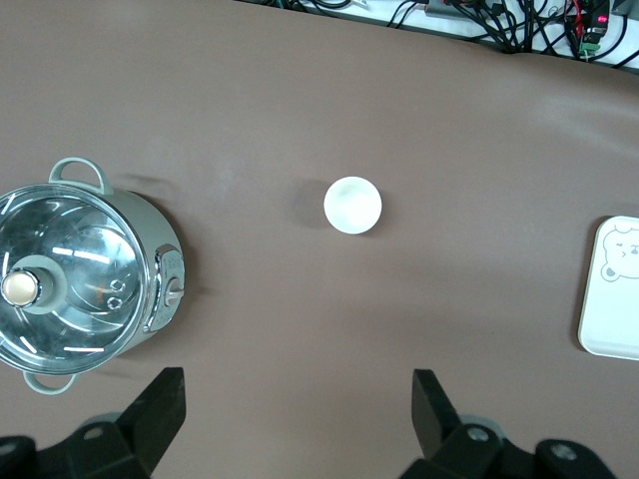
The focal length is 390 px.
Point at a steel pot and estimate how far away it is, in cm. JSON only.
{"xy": [92, 284], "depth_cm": 55.7}
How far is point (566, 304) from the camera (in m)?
0.611
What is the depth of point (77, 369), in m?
0.486
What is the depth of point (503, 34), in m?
0.575
